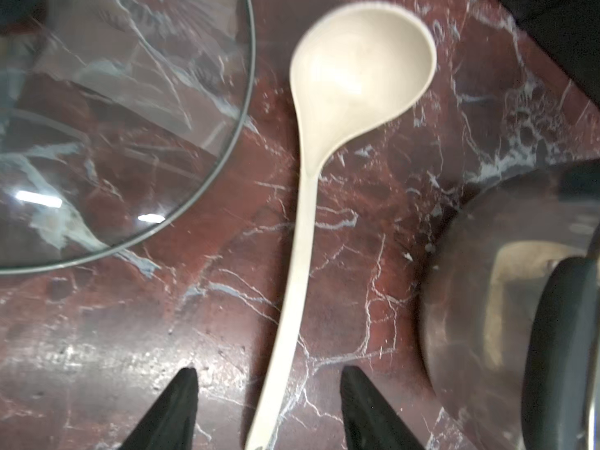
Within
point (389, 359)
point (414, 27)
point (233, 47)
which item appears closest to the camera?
point (414, 27)

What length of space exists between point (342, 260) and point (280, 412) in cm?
11.2

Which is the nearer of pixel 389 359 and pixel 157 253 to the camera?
pixel 157 253

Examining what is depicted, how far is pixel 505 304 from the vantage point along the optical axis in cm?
18.0

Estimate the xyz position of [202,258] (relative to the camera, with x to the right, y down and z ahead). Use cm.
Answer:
(-6.2, 2.0, 16.7)

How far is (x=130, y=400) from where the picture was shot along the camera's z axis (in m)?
0.152

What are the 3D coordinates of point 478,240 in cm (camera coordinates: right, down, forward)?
(12.5, 1.0, 21.2)

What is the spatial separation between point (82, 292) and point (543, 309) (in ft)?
0.700

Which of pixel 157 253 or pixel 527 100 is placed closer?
pixel 157 253

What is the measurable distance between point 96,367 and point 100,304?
1.32 inches

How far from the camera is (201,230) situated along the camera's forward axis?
166 mm

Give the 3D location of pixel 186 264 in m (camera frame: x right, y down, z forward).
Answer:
(-0.071, 0.023, 0.163)

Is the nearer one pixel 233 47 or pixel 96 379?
pixel 96 379

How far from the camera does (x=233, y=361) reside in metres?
0.181

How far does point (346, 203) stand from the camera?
0.710ft

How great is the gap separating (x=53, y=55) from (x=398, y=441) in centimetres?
20.3

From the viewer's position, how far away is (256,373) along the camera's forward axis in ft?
0.622

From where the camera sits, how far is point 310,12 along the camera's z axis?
193mm

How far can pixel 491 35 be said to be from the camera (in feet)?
0.930

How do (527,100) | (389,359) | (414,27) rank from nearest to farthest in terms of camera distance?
(414,27), (389,359), (527,100)

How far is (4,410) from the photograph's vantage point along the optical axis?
124 mm

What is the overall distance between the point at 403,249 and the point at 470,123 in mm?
133

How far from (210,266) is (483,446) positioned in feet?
0.713
